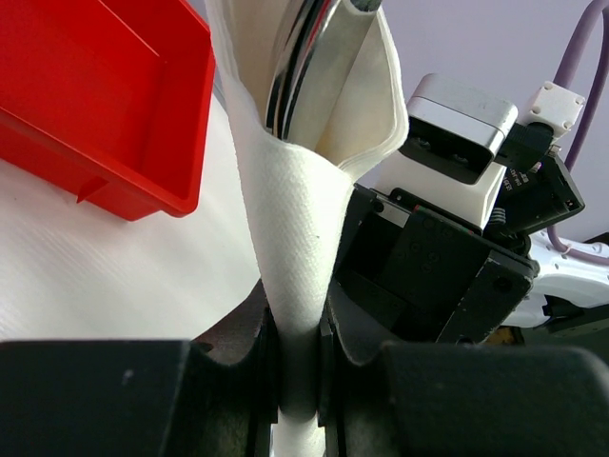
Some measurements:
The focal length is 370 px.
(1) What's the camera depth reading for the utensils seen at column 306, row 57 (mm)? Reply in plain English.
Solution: The utensils seen at column 306, row 57 appear at a camera distance of 76mm.
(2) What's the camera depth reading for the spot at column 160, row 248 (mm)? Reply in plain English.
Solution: Seen from the camera, the spot at column 160, row 248 lies at a depth of 392mm.
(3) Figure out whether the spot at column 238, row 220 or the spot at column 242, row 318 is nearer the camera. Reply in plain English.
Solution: Between the spot at column 238, row 220 and the spot at column 242, row 318, the nearer to the camera turns out to be the spot at column 242, row 318.
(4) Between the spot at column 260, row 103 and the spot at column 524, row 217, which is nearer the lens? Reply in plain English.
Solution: Comparing how far the spot at column 524, row 217 and the spot at column 260, row 103 are from the camera, the nearer is the spot at column 260, row 103.
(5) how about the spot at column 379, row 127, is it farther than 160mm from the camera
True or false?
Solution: False
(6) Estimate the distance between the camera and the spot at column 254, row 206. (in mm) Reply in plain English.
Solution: The spot at column 254, row 206 is at a depth of 83mm.
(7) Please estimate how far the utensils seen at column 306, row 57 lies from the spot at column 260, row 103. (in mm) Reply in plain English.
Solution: Going straight from the utensils seen at column 306, row 57 to the spot at column 260, row 103 covers 14mm.
